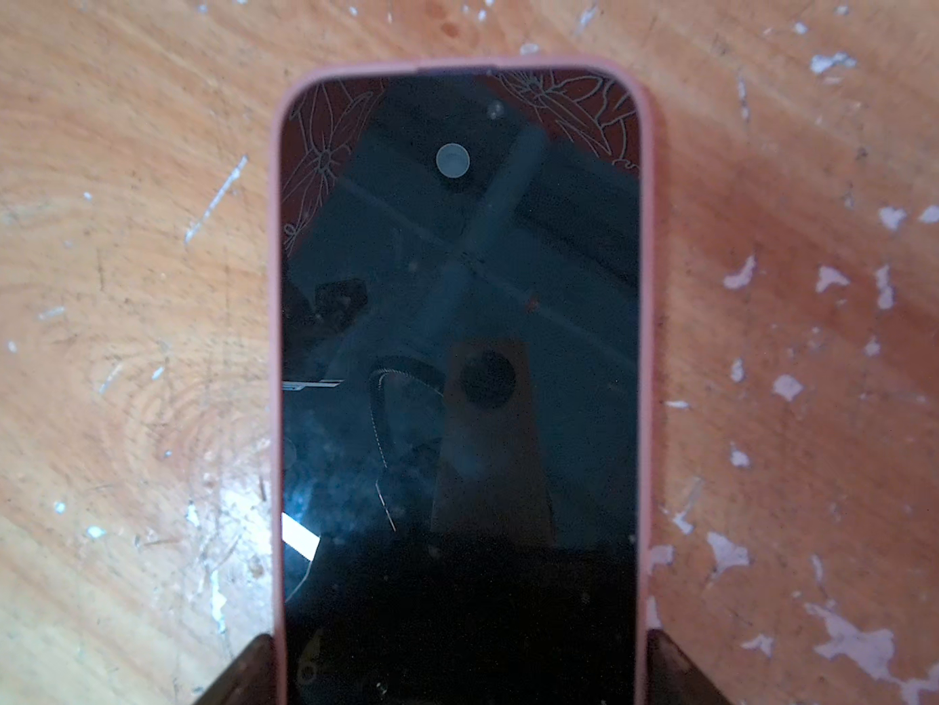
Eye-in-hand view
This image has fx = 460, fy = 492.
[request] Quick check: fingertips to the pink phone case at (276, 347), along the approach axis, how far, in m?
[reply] Approx. 0.03 m
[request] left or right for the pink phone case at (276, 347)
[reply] Left
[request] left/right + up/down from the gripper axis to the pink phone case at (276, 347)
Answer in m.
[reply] Left 0.04 m and up 0.05 m
